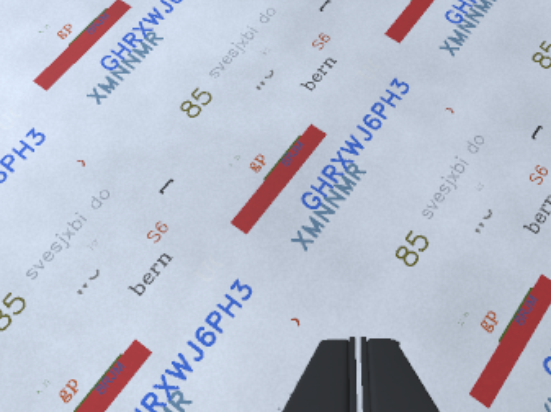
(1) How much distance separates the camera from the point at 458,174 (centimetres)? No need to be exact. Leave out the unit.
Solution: 19
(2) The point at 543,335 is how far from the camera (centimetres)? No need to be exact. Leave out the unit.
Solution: 18
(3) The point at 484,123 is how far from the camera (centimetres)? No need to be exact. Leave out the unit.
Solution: 20
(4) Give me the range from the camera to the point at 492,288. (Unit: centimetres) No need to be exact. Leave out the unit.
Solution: 18
